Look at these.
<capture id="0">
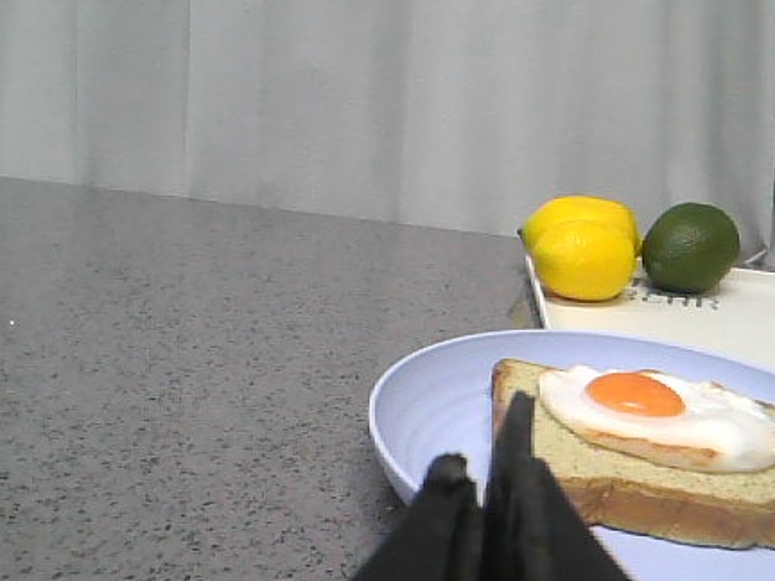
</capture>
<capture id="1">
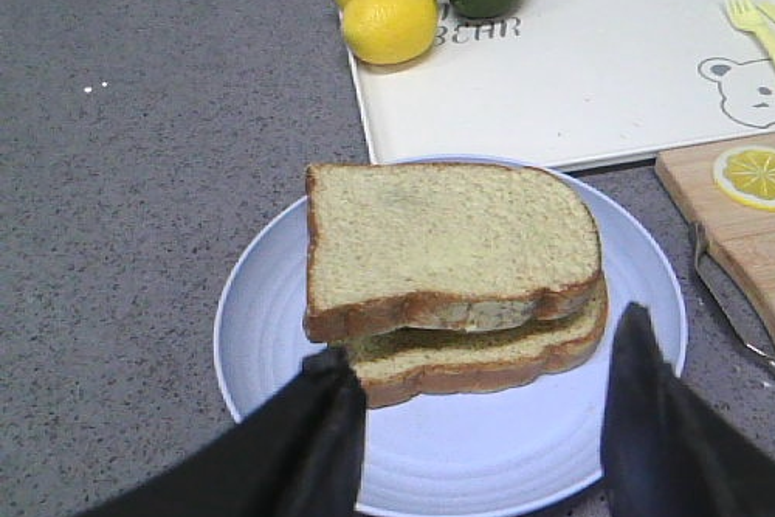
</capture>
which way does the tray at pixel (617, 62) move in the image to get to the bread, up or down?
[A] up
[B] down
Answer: [B]
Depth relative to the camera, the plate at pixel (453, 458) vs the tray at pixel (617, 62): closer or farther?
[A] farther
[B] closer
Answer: [B]
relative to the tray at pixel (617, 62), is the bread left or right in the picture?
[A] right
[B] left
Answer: [B]
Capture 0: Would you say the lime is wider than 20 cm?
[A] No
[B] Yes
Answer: [A]
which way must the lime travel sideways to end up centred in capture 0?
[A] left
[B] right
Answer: [A]
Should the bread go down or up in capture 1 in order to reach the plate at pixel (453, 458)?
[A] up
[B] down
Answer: [B]
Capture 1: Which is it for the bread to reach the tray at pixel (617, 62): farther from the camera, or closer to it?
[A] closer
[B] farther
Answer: [B]
